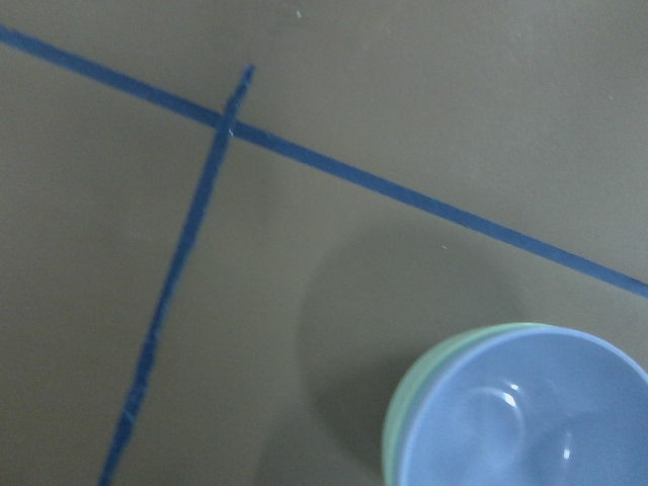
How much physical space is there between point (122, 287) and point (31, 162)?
0.089 meters

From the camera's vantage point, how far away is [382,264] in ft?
0.996

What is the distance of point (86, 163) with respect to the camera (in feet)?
0.915

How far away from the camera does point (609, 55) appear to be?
33.1cm

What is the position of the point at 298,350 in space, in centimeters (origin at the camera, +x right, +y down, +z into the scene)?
(-1.6, 6.6, 29.4)

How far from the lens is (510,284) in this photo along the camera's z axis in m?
0.316

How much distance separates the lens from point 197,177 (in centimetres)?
28.8

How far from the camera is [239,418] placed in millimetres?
288

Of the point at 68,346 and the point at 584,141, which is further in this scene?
the point at 584,141

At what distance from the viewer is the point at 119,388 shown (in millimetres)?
278

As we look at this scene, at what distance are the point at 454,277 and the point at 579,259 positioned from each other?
92mm

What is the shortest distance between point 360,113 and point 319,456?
0.718 feet

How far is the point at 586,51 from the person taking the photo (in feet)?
1.077

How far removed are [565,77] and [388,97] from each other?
0.129m

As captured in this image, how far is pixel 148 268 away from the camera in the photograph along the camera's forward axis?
282 millimetres

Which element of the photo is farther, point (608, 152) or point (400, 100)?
point (608, 152)

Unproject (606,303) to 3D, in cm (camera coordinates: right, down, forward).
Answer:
(19.7, 4.1, 32.6)

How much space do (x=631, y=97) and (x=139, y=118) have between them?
1.099ft

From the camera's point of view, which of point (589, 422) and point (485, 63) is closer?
point (589, 422)

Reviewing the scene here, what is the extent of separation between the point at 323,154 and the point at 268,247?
0.069m

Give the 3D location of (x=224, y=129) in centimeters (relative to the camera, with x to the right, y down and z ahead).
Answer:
(-6.2, -7.2, 29.1)
